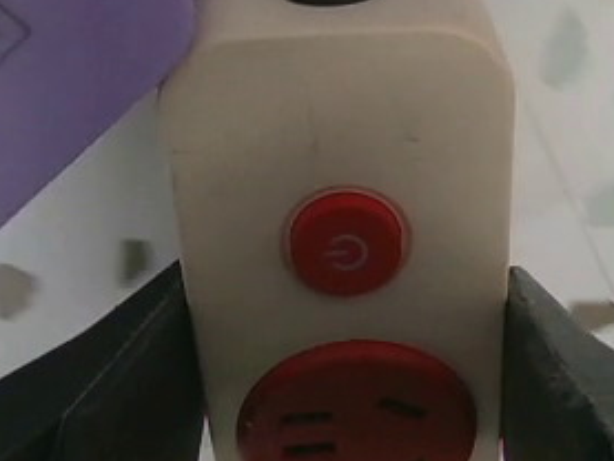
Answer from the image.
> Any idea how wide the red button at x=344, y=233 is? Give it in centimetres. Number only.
1.6
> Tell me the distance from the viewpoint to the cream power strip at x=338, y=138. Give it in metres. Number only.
0.112
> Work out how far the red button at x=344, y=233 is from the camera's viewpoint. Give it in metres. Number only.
0.116
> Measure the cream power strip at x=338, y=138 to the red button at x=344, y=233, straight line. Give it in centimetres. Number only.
1.3
